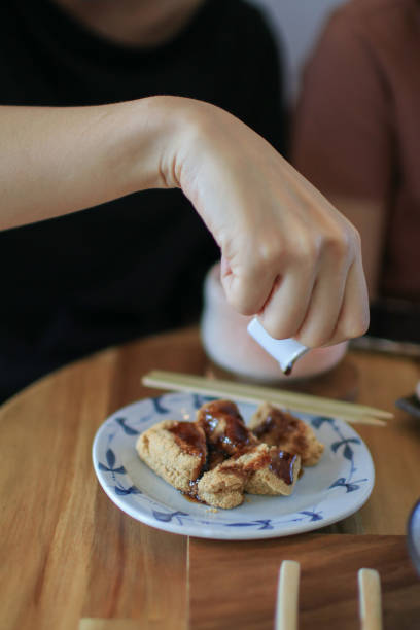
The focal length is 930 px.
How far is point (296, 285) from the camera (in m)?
0.508
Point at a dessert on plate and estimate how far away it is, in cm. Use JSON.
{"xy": [231, 452], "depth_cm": 55.9}
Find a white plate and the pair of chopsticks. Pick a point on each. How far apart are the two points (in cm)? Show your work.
White plate: pixel (255, 513), depth ≈ 52.5 cm
Pair of chopsticks: pixel (268, 396), depth ≈ 65.4 cm
Gap in the image plane ≈ 5.6 cm
Depth gap = 65.4 − 52.5 = 12.9 cm
Straight-line distance = √(gap in the image plane² + depth gap²) = √(5.6² + 12.9²) = 14.1 cm
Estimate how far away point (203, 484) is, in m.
0.528
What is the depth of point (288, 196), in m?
0.502
